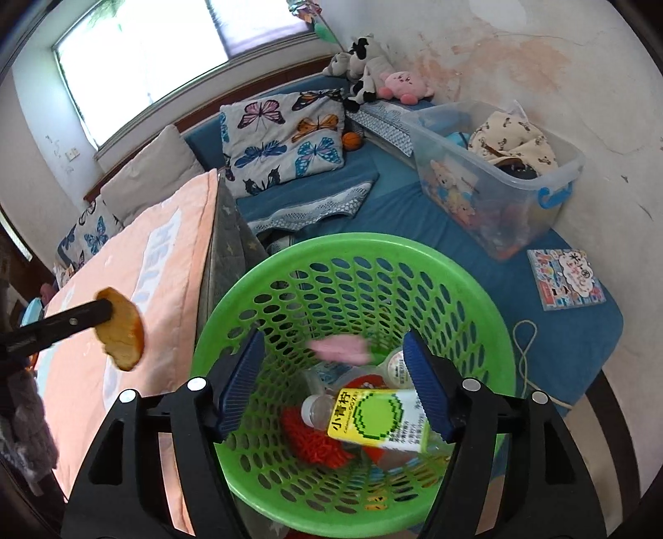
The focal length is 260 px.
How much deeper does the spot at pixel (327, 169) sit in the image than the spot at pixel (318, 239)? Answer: 705 millimeters
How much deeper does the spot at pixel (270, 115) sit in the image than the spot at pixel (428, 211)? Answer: 293 millimeters
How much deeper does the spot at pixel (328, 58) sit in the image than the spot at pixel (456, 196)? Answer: 579 millimeters
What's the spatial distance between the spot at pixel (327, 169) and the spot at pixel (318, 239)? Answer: 790 millimeters
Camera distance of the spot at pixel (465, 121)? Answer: 646 millimeters
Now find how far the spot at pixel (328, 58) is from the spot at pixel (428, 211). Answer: 1202 millimeters
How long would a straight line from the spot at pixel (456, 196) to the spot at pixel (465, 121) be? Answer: 338 millimeters
